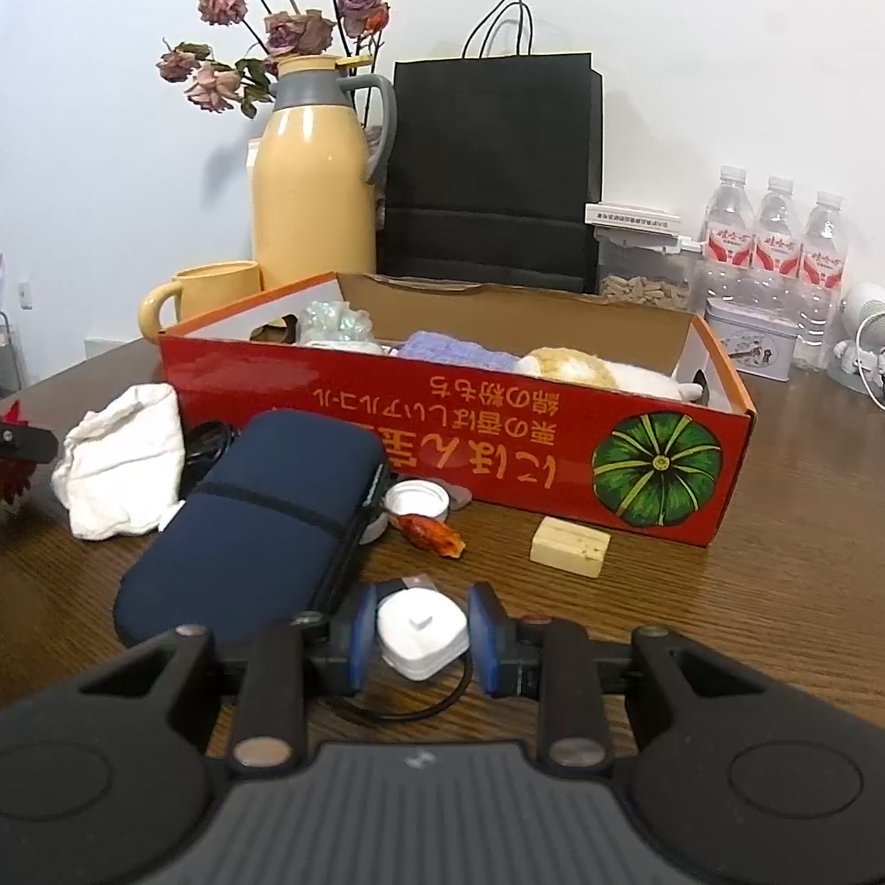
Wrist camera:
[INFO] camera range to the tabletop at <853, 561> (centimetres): 22
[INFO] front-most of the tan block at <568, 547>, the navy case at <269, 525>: navy case
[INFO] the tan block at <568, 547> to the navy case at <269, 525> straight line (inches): 5
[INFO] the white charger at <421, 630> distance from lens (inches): 5
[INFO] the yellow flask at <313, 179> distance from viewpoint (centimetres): 49
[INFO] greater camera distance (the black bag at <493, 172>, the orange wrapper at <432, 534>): black bag
